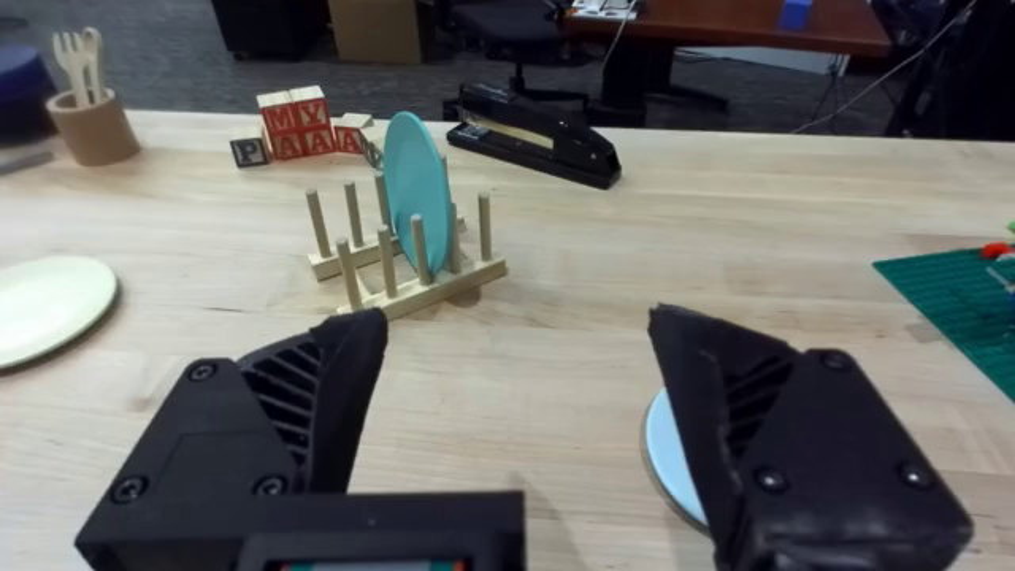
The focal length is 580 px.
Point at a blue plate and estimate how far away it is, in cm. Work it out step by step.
Position in the image: (414, 167)
Edges: (405, 111), (432, 274)
Size in the image = √((432 - 405)² + (274 - 111)²) = 165 px
Physical size ≈ 11.1 cm
Distance = focal length · physical size / size in the image = 580 · 11.1 / 165 = 39.0 cm
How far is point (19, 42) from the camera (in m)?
3.50
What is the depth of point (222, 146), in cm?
60.5
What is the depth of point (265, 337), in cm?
39.5
